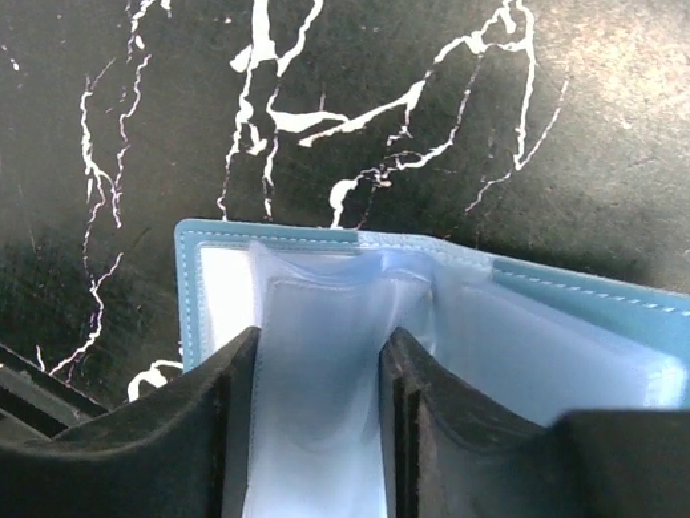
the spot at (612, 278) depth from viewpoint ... 13.4 cm
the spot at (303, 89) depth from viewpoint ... 14.2 cm
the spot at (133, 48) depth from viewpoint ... 15.1 cm
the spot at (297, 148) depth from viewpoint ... 14.7 cm
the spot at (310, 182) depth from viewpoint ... 14.8 cm
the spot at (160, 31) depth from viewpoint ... 14.8 cm
